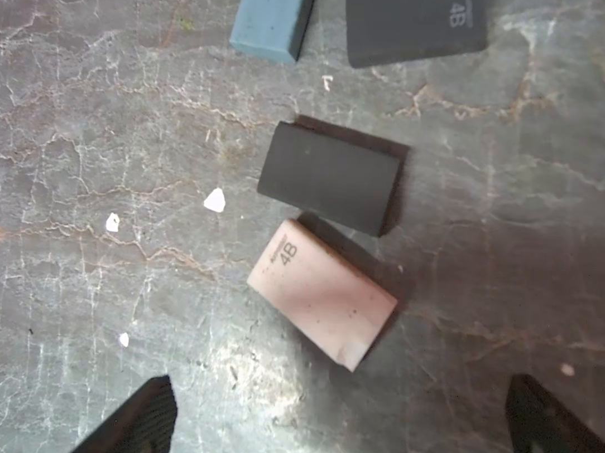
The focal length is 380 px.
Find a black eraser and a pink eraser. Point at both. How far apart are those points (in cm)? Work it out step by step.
Black eraser: pixel (419, 15), depth ≈ 12.0 cm
Pink eraser: pixel (333, 302), depth ≈ 11.7 cm
Gap in the image plane ≈ 8.9 cm
Depth gap = 12.0 - 11.7 = 0.3 cm
Straight-line distance = sqrt(gap in the image plane^2 + depth gap^2) = sqrt(8.9^2 + 0.3^2) = 8.9 cm
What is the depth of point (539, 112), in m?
0.117
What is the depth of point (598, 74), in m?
0.113
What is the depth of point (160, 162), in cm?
15.2
